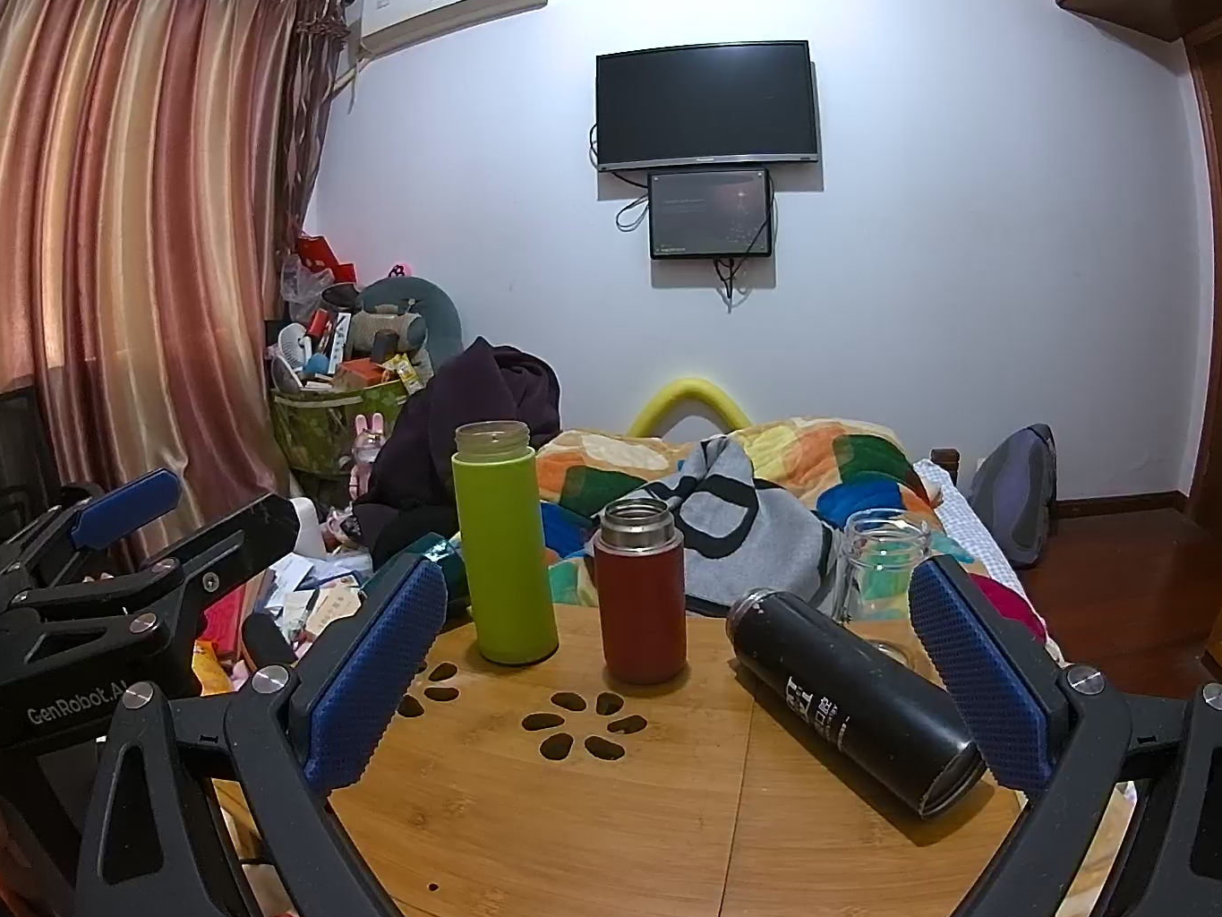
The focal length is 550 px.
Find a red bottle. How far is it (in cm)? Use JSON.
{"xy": [637, 569], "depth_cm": 34.0}
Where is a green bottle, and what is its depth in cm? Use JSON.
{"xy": [498, 497], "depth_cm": 35.9}
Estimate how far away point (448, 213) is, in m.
1.916
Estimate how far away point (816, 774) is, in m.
0.259
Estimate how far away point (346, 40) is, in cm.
177.5
